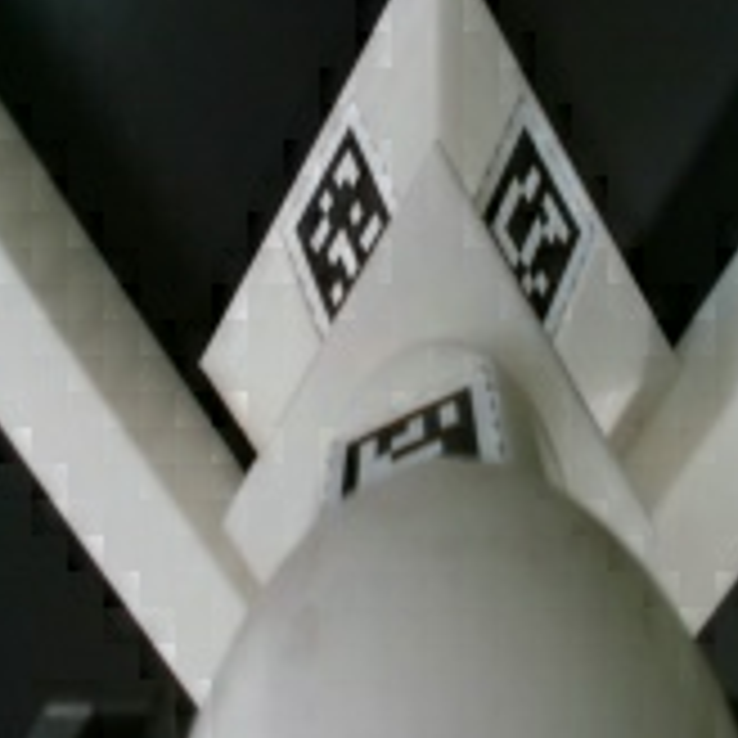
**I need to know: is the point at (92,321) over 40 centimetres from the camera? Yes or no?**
No.

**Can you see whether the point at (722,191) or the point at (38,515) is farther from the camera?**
The point at (38,515).

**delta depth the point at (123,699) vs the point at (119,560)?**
Approx. 4.2 centimetres.

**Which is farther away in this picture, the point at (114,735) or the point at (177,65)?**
The point at (177,65).

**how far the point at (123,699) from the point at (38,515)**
Approx. 3.9 centimetres.

